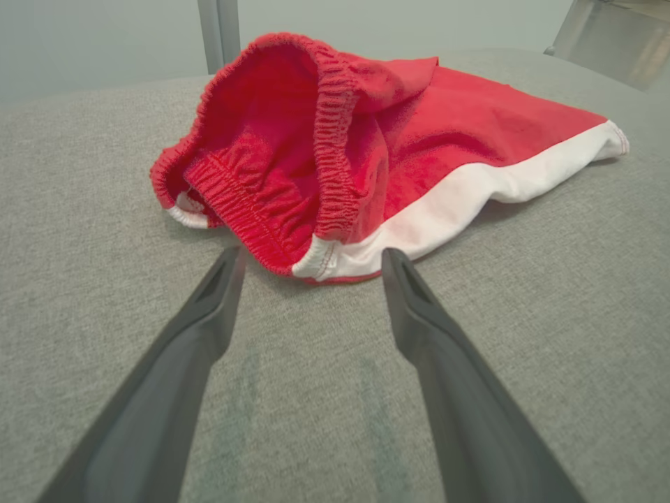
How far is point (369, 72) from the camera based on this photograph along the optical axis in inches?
5.58

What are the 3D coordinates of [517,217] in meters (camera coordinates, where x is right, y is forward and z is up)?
(0.111, 0.217, 0.021)

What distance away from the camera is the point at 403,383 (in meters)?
0.142

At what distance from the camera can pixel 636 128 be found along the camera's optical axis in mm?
342

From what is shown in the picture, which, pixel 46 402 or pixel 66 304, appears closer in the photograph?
pixel 46 402

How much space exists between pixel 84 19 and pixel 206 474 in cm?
67.5

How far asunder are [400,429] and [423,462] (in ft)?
0.042

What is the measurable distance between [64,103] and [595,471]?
0.426 meters

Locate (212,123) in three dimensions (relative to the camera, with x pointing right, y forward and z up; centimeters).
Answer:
(-5.7, 15.1, 6.0)

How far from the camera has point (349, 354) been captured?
5.72 inches

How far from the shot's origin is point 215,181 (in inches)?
6.05

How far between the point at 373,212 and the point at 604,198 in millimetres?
183

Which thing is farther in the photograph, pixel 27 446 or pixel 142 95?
pixel 142 95

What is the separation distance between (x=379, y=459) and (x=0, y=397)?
0.141 metres

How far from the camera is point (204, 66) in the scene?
0.620 m

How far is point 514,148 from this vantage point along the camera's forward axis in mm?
229

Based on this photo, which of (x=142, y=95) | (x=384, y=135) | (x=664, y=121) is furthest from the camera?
(x=664, y=121)

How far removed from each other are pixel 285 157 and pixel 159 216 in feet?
0.260

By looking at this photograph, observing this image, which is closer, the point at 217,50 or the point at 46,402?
the point at 46,402

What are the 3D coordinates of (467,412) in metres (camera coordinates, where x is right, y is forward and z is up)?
(0.024, 0.064, -0.029)

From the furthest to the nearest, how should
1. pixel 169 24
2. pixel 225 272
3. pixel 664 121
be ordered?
pixel 169 24 > pixel 664 121 > pixel 225 272

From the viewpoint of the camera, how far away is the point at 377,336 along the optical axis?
153 millimetres

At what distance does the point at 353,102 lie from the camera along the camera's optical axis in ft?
0.448
